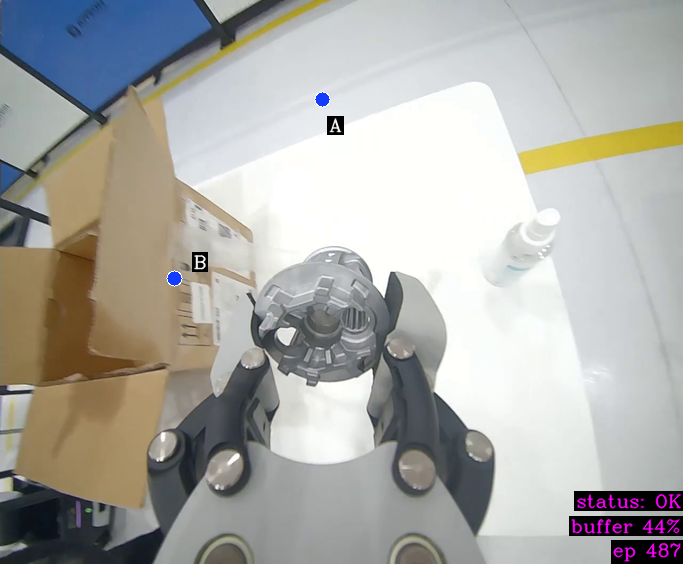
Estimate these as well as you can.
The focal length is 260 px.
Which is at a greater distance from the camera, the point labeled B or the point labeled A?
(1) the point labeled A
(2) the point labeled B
1
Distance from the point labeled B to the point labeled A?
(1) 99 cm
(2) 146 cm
2
